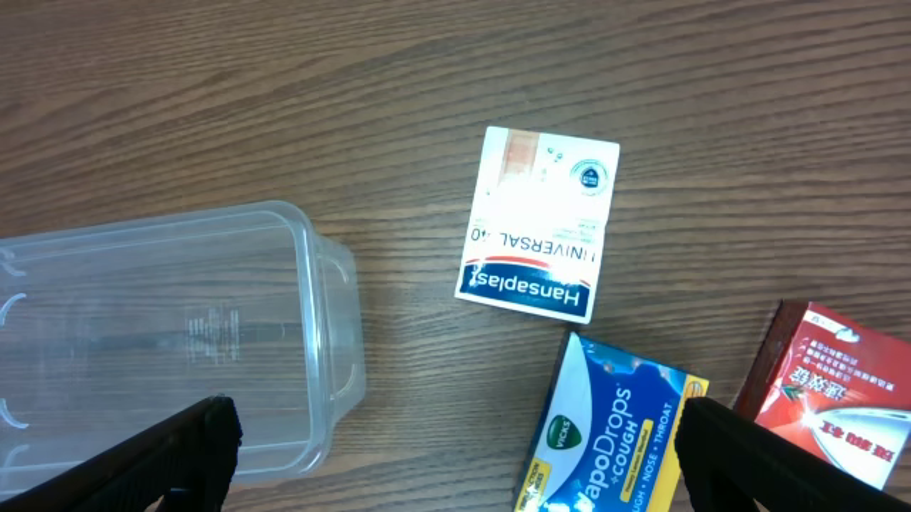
Pushing the red box seen at [827, 388] leftward: does that bring it nearer the image centre?
Answer: Yes.
To hold on to the container seen at [172, 310] for as long as possible while panning, which way should the camera go, right or left?
Answer: Left.
